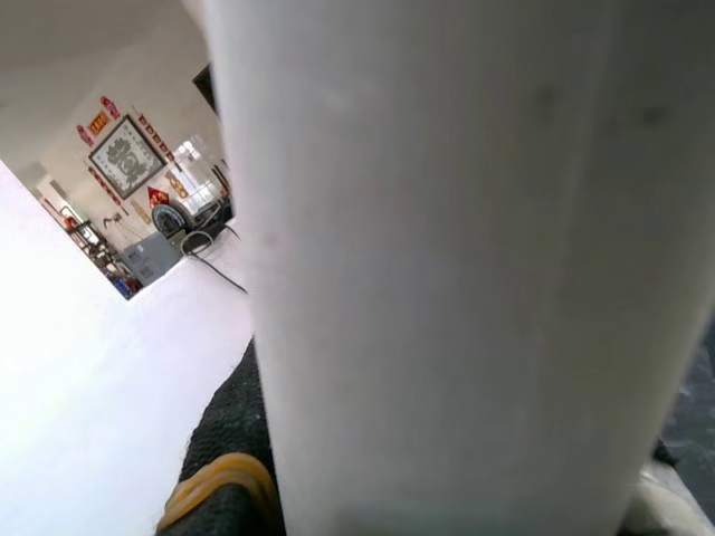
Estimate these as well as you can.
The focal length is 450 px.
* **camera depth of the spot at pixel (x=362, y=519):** 64 mm
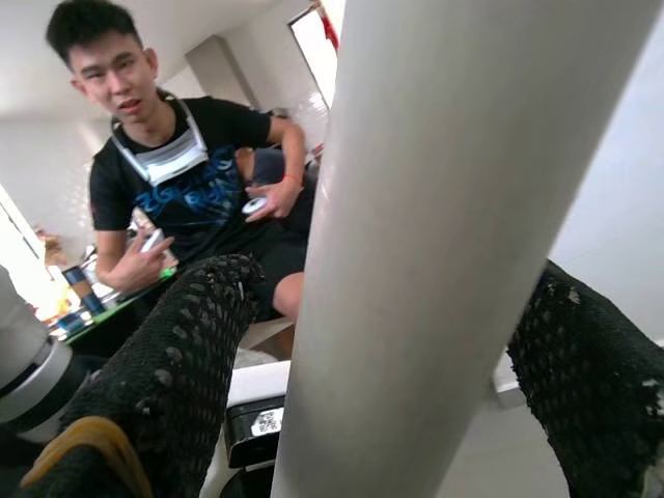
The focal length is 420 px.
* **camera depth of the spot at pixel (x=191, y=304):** 75 mm
